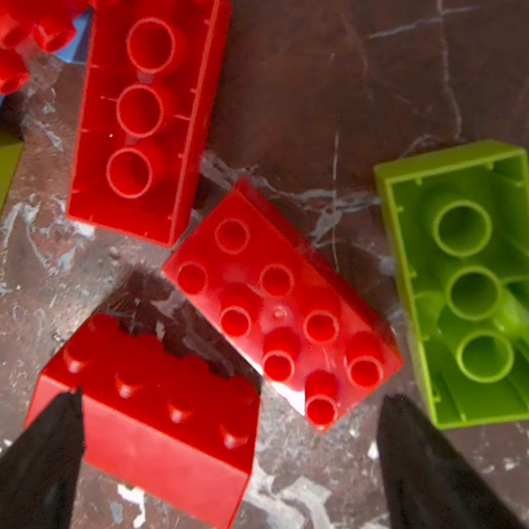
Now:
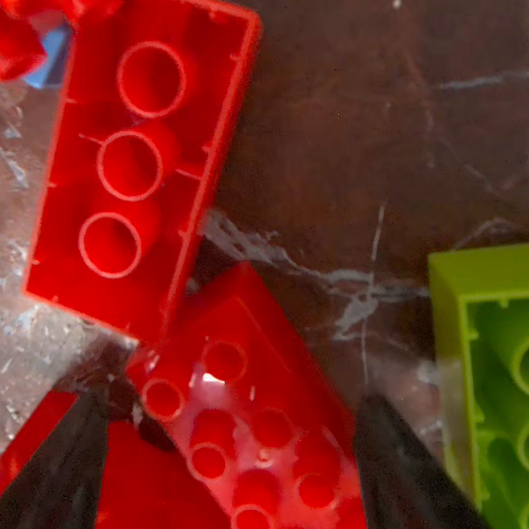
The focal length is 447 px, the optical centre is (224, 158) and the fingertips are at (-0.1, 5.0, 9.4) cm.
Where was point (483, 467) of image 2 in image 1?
[421, 315]
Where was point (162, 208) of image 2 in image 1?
[166, 146]
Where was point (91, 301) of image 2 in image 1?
[117, 217]
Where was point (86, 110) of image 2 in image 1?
[105, 73]
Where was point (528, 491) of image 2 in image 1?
[459, 332]
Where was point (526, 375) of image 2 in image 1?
[444, 238]
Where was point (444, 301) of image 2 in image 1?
[385, 198]
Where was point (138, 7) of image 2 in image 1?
out of view
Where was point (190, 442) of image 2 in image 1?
[219, 309]
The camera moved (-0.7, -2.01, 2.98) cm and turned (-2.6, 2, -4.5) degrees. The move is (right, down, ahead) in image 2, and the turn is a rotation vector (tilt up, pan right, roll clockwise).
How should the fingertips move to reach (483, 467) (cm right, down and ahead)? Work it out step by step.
Same point in image 1: (421, 315)
Lens distortion: small
With the camera's turn undone = (421, 315) rotated by (2.6, -2, 4.5) degrees = (388, 304)
Shift in y = 304 - 467 = -163 px
Pixels from centre = 304 - 158 = 146 px
Depth = (focal length × move down - pixels from centre × move ahead) / shift = (447 × (-2.01) - 146 × 2.98) / (-163) = (-898.47 - 435.08) / (-163) = -1333.55 / (-163) = 8.2 cm
Right of the camera ≈ 4.8 cm
Down from the camera ≈ 5.3 cm
Offset = (right, down, depth) - fingertips = (4.8, 5.3, 8.2) - (-0.1, 5.0, 9.4) = (4.9, 0.3, -1.2) cm
Between the fingers? maybe
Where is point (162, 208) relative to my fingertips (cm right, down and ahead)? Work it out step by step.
Same point in image 1: (166, 146)
Lens distortion: small
With the camera's turn undone = (166, 146) rotated by (2.6, -2, 4.5) degrees = (152, 120)
Shift in y = 120 - 208 = -88 px
Pixels from centre = 120 - 158 = -38 px
Depth = (focal length × move down - pixels from centre × move ahead) / shift = (447 × (-2.01) - (-38) × 2.98) / (-88) = (-898.47 - (-113.24)) / (-88) = -785.23 / (-88) = 8.9 cm
Right of the camera = (x - centre x) × depth / focal length = (162 - 224) × 8.9 / 447 = -1.2 cm
Down from the camera = (y - centre y) × depth / focal length = (208 - 158) × 8.9 / 447 = 1.0 cm
Offset = (right, down, depth) - fingertips = (-1.2, 1.0, 8.9) - (-0.1, 5.0, 9.4) = (-1.1, -4.0, -0.5) cm
Between the fingers? no
